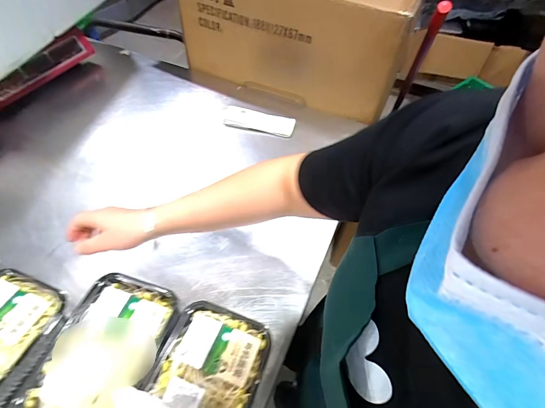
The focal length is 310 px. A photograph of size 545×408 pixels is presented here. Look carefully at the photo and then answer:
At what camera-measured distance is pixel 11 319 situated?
0.386 meters

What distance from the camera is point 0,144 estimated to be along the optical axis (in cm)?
64.7

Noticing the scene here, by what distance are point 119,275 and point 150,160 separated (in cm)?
32.5

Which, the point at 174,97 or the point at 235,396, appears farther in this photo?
the point at 174,97

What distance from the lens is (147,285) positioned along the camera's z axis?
1.391 feet

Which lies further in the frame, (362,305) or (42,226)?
(42,226)

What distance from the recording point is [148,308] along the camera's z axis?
399mm

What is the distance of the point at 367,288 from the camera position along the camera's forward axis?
0.245m

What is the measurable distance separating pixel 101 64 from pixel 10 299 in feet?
2.282

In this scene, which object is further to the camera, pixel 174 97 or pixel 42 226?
pixel 174 97

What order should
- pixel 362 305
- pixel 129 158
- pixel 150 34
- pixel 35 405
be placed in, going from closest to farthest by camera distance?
pixel 362 305, pixel 35 405, pixel 129 158, pixel 150 34

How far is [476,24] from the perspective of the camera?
156.9cm

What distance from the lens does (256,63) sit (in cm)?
75.3

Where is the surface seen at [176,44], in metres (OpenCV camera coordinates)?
(-0.312, -0.520, 0.997)

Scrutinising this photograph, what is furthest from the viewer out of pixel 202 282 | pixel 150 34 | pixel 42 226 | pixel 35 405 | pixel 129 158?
pixel 150 34

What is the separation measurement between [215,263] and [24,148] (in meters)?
0.500

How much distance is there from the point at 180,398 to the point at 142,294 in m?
0.141

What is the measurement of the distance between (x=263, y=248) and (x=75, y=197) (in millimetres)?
378

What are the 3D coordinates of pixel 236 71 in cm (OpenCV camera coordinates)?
(-9.3, -33.9, 78.2)

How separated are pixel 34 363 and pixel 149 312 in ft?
0.549

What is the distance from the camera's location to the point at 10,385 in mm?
386

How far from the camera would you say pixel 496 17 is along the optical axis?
1607 mm

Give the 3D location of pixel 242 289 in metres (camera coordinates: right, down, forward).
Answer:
(-0.046, 0.134, 0.478)
